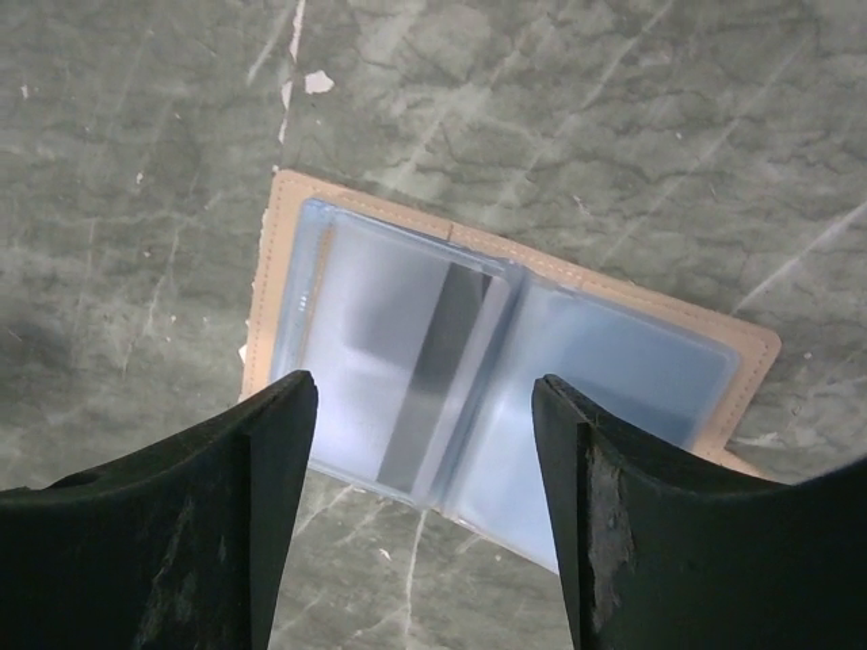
Q1. Report the distance the card holder seen at <426, 321> lies ahead of the fingertips along the gripper's heading. Reply in plain English.
A1. The approach depth from the fingertips to the card holder seen at <426, 321> is about 3.0 cm.

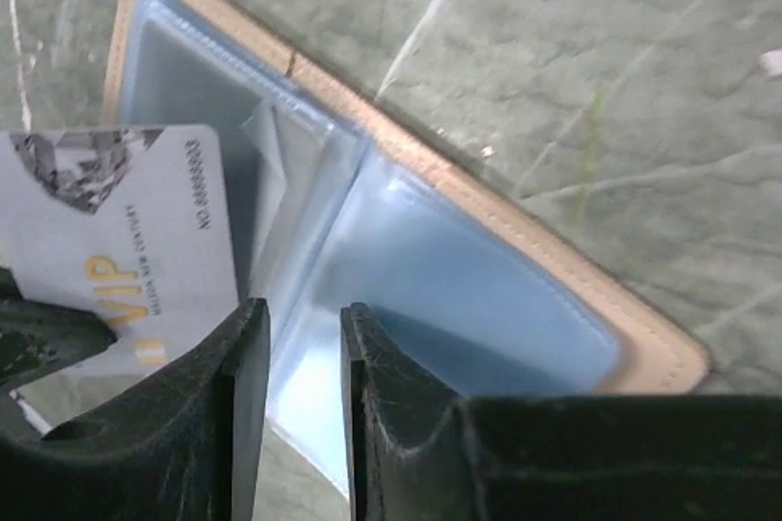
Q2. Report the distance the thin credit card seen at <108, 216> lies ahead of the fingertips along the gripper's heading. Reply in plain English.
A2. The approach depth from the fingertips to the thin credit card seen at <108, 216> is about 1.4 cm.

